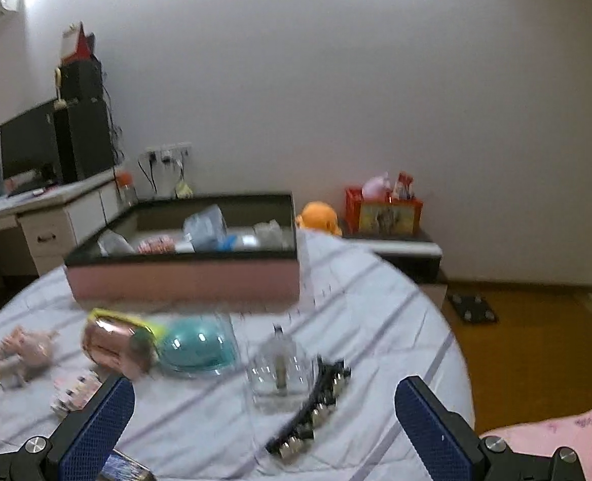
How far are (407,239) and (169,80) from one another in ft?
4.326

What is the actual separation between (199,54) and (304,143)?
0.666m

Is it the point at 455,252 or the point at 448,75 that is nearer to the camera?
the point at 448,75

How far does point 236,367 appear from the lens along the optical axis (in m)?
0.231

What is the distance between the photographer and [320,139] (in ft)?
4.649

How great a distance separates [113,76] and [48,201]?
2.501ft

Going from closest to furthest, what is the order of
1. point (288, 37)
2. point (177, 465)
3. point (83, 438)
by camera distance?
point (83, 438)
point (177, 465)
point (288, 37)

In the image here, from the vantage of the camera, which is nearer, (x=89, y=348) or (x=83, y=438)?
(x=83, y=438)

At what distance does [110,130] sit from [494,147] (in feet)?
6.586

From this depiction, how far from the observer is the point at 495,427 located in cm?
82.0

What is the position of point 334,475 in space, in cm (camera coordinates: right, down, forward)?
(2.7, 13.3, 14.2)

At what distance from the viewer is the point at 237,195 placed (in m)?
0.518

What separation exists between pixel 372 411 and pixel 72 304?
1.138 ft

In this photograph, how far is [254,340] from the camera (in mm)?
261

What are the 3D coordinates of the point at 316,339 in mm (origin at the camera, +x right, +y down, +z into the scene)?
(18, 86, 263)

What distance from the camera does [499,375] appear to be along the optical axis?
1057 millimetres

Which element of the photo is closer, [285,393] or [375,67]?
[285,393]

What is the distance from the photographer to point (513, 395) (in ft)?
3.116

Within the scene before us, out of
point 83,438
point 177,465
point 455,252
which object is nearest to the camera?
point 83,438

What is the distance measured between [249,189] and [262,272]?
1241mm

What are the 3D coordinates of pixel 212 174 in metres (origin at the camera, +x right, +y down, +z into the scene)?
(-0.399, -0.329, 1.468)

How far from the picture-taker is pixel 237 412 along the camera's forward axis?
0.618ft

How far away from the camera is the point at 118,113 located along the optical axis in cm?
131.8
